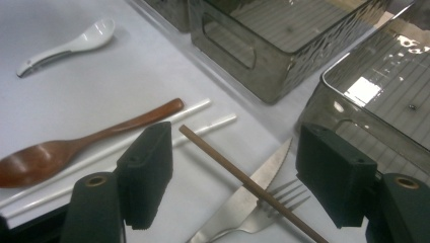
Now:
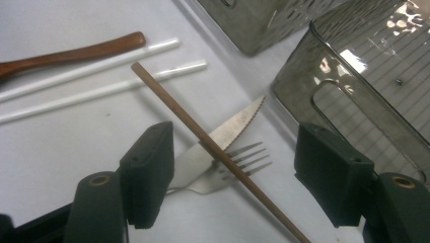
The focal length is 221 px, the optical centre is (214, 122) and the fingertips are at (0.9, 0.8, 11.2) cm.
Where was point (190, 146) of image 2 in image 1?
[235, 189]
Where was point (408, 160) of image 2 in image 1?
out of view
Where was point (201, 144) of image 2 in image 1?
[244, 186]
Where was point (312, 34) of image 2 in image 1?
[323, 84]
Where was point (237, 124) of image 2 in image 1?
[273, 165]
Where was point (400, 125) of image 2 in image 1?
[420, 150]
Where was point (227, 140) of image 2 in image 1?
[267, 180]
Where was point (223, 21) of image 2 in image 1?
[245, 80]
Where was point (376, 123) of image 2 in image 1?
[397, 150]
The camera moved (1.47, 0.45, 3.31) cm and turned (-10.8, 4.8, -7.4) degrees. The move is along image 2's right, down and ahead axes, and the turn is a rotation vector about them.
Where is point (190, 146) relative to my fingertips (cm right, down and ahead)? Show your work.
In image 1: (235, 189)
Lens distortion: small
Corrected for the turn = (235, 189) rotated by (10.8, -4.8, 7.4) degrees = (210, 146)
Parallax in x = 210 - 190 = 20 px
Pixels from centre = 210 - 214 = -4 px
Depth = (focal length * move right - pixels from centre * move ahead) / parallax = (221 * 1.47 - (-4) * 3.31) / 20 = (324.87 - (-13.24)) / 20 = 338.11 / 20 = 16.9 cm
Right of the camera = (x - centre x) * depth / focal length = (190 - 214) * 16.9 / 221 = -1.8 cm
Down from the camera = (y - centre y) * depth / focal length = (146 - 122) * 16.9 / 221 = 1.8 cm
Offset = (right, down, depth) - fingertips = (-1.8, 1.8, 16.9) - (0.9, 0.8, 11.2) = (-2.7, 1.0, 5.7) cm
If I closed now, would that point be between the fingertips? no
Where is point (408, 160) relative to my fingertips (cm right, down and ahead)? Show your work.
In image 1: out of view, so can't triangulate
Estimated depth ~ 13.1 cm
Right of the camera = (x - centre x) * depth / focal length = (408 - 214) * 13.1 / 221 = 11.5 cm
Down from the camera = (y - centre y) * depth / focal length = (160 - 122) * 13.1 / 221 = 2.3 cm
Offset = (right, down, depth) - fingertips = (11.5, 2.3, 13.1) - (0.9, 0.8, 11.2) = (10.6, 1.5, 1.9) cm
If I closed now, would that point be between the fingertips? no
